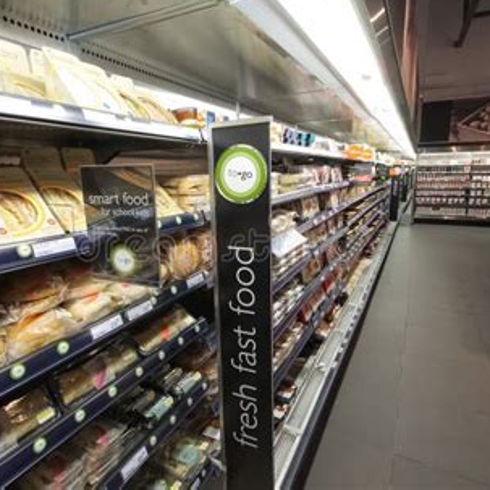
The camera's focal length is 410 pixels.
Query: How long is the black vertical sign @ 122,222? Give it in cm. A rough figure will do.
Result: 21 centimeters
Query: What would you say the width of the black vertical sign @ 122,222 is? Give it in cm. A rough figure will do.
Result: 12 centimeters
